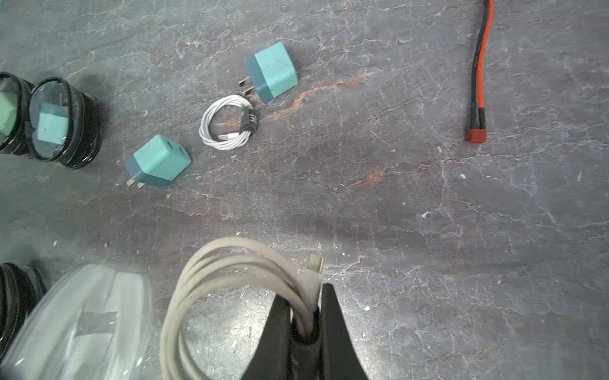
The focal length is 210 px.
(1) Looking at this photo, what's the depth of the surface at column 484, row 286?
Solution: 17.7 cm
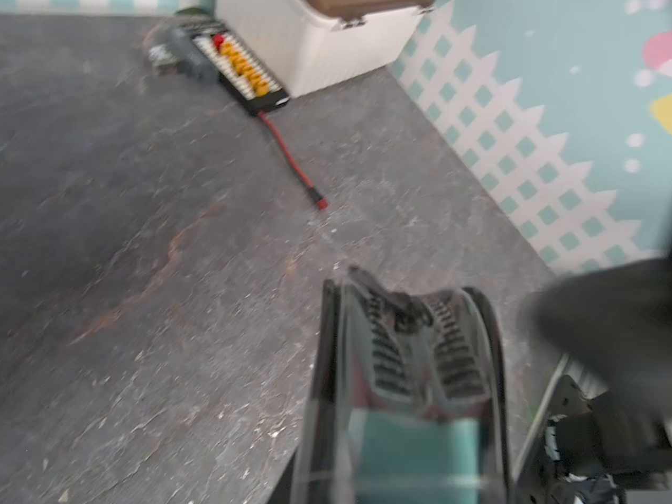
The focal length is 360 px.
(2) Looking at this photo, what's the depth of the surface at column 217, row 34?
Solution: 51.4 cm
